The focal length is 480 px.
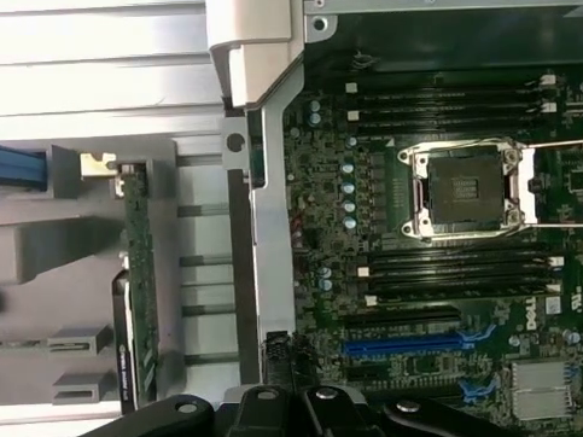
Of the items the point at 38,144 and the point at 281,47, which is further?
the point at 38,144

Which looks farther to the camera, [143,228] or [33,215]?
[33,215]

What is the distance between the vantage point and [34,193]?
321mm

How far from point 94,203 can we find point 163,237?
0.059 m

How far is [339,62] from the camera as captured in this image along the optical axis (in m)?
0.321

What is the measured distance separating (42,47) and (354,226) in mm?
278

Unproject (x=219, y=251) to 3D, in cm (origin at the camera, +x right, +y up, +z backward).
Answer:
(-5.8, -2.6, -37.5)

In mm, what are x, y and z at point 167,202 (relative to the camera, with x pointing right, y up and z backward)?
(-97, 13, -366)

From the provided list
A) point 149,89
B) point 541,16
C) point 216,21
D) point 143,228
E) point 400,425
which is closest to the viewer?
point 400,425

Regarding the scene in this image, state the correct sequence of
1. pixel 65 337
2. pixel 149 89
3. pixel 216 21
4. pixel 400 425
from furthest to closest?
pixel 149 89 → pixel 65 337 → pixel 216 21 → pixel 400 425

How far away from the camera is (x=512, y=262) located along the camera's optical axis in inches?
14.68

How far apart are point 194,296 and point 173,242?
47mm

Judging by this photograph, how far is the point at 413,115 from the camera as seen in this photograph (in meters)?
0.363

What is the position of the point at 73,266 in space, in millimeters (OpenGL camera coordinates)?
(-170, -37, -361)

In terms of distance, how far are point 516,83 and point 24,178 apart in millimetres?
357

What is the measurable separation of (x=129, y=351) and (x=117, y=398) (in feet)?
0.312

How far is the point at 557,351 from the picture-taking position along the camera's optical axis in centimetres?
38.3

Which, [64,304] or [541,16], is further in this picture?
[64,304]

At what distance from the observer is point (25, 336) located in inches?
14.17

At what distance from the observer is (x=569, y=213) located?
379 mm

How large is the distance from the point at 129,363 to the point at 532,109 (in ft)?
1.117

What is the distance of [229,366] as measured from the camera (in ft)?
1.245

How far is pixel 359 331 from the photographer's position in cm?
36.8
